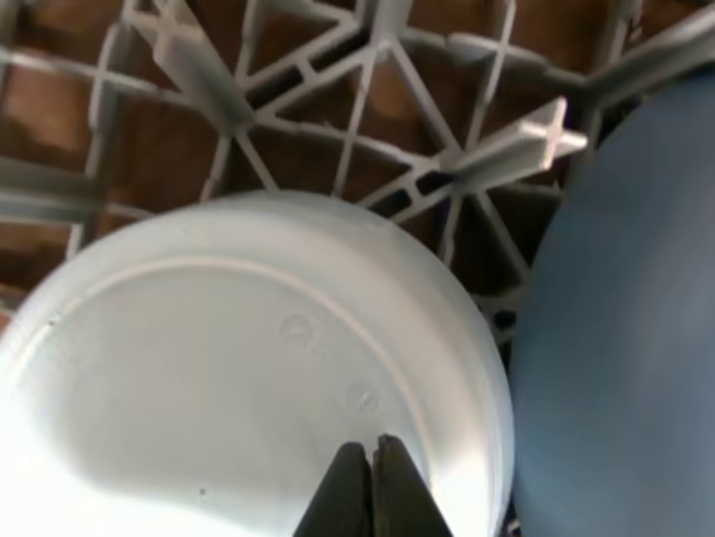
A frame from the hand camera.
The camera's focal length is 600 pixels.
The nearer to the camera, of pixel x=83, y=122 and pixel x=63, y=466, is pixel x=63, y=466.
Seen from the camera, pixel x=500, y=337 lies at a depth of 7.6 inches.
From pixel x=513, y=146 to pixel x=706, y=390 it is 2.5 inches.
The z-distance from the camera to pixel x=708, y=151 is 4.9 inches.
The z-distance from the camera to pixel x=135, y=282 is 4.1 inches.
Pixel x=513, y=146 has a depth from the camera of 5.3 inches.
